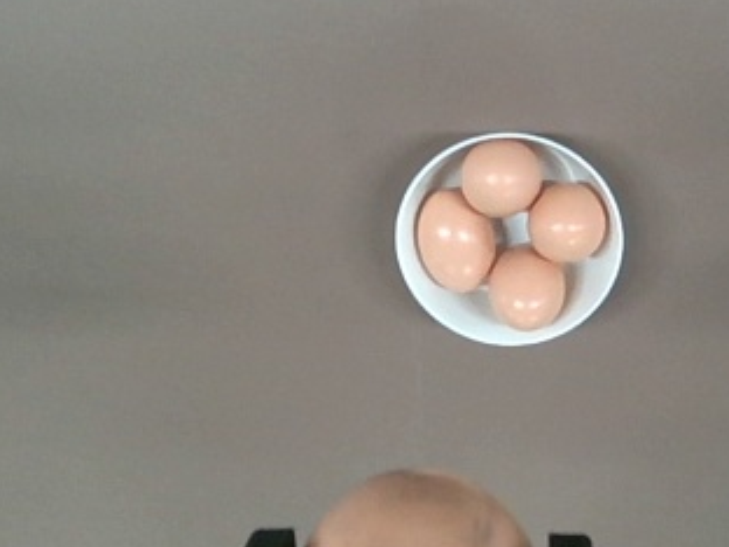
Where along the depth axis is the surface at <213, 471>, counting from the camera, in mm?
In camera coordinates, the surface at <213, 471> has a depth of 616 mm.
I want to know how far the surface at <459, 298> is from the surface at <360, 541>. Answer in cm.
distance from the surface at <459, 298> to the surface at <360, 541> is roughly 35.8 cm
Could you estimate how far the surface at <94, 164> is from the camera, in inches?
The distance between the lens and the surface at <94, 164> is 21.4 in.
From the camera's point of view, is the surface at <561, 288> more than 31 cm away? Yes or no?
Yes.
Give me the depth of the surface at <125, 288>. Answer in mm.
Along the camera's viewing axis, the surface at <125, 288> is 572 mm out.
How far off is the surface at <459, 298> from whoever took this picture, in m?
The surface at <459, 298> sits 0.501 m from the camera.
